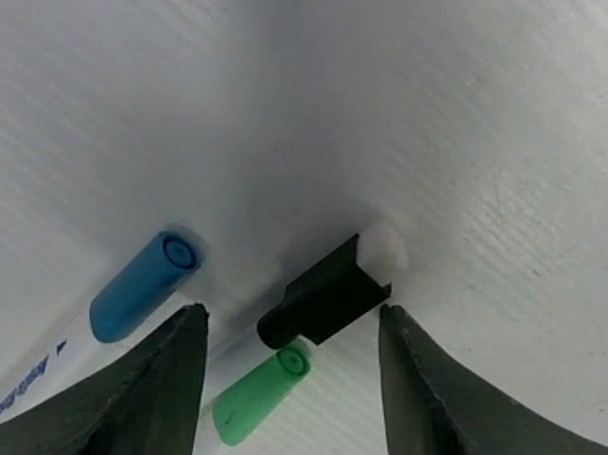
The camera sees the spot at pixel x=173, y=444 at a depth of 0.115 m.
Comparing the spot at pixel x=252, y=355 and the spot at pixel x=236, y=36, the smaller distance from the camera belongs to the spot at pixel x=236, y=36.
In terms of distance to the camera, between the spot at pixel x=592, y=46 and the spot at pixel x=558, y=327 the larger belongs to the spot at pixel x=558, y=327.
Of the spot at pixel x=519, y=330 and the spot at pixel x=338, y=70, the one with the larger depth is the spot at pixel x=519, y=330.
